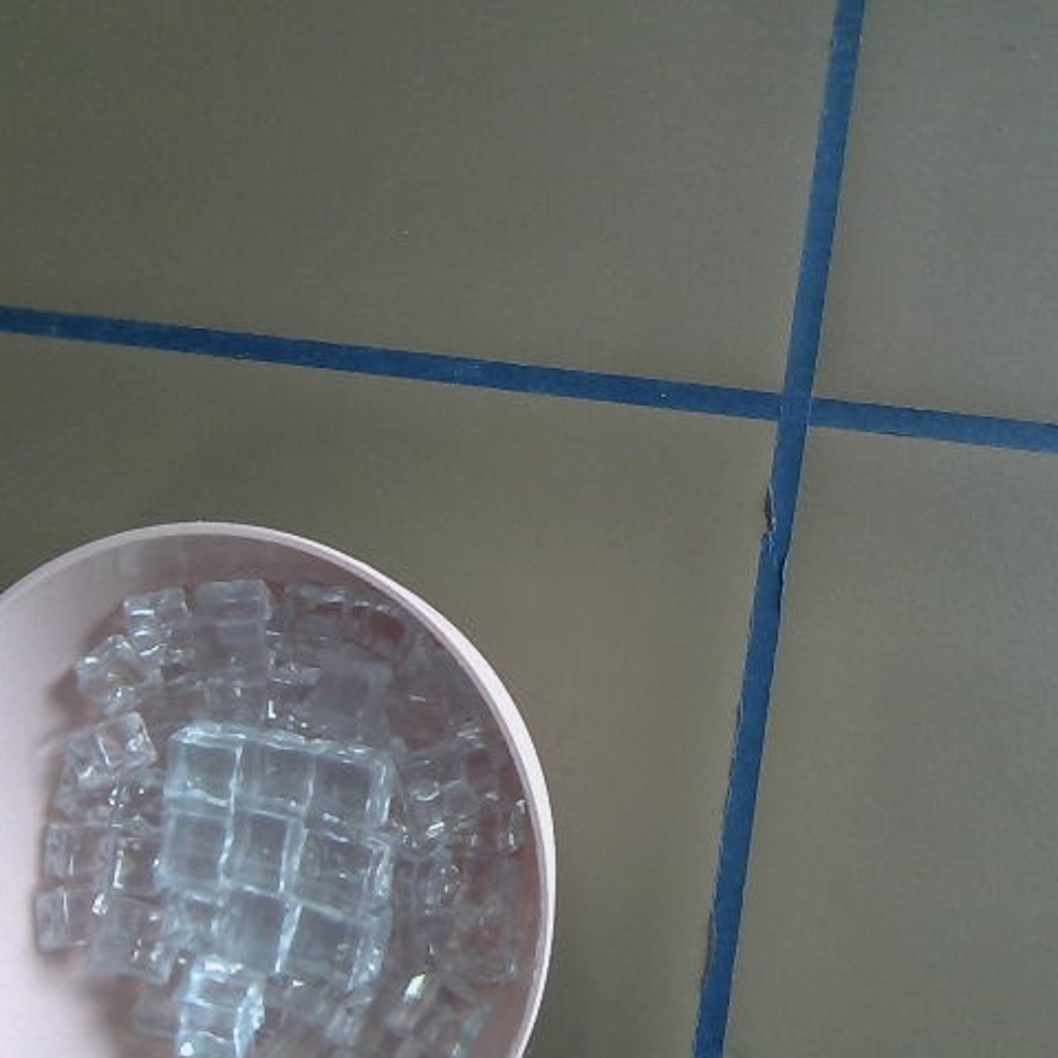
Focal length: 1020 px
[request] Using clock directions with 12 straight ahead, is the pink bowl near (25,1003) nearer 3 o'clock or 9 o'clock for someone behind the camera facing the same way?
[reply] 9 o'clock
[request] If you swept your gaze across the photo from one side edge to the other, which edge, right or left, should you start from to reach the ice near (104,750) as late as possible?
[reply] right
